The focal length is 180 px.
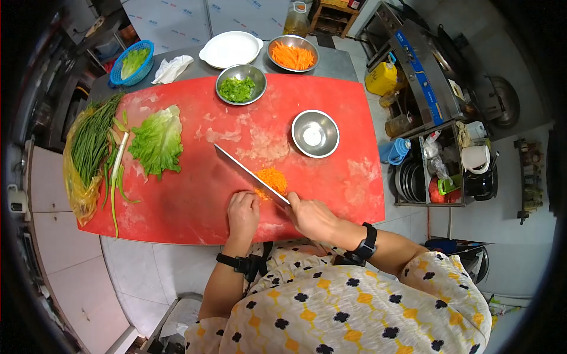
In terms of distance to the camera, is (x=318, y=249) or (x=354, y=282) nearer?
(x=354, y=282)

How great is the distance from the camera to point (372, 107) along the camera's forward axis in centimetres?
152.6

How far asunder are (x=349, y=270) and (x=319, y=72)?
2.043 feet

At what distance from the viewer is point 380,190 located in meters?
0.533

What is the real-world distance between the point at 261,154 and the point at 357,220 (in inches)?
13.67

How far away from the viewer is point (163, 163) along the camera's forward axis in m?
0.413

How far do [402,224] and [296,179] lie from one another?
4.976 feet

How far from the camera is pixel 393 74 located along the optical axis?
1.205 m

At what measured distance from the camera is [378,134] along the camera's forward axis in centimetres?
153.3

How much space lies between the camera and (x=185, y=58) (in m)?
0.464

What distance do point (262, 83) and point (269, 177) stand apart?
0.887 ft

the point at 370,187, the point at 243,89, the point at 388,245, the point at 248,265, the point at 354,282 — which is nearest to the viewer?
the point at 354,282

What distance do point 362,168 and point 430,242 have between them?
1944 millimetres

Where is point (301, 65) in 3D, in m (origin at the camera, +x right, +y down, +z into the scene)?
(0.059, -0.350, 0.532)

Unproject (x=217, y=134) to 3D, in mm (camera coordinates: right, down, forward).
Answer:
(-184, -103, 475)

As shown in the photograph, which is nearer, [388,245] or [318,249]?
[388,245]

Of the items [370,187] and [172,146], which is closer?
[172,146]

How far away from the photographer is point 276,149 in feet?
1.640

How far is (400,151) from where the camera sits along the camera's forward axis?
3.827ft

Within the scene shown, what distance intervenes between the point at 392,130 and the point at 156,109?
170.8 centimetres

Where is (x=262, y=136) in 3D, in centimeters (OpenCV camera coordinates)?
(-6.1, -9.7, 49.7)

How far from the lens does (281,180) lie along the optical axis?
47.7 centimetres

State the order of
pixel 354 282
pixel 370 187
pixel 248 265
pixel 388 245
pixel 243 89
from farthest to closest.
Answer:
pixel 370 187
pixel 243 89
pixel 248 265
pixel 388 245
pixel 354 282
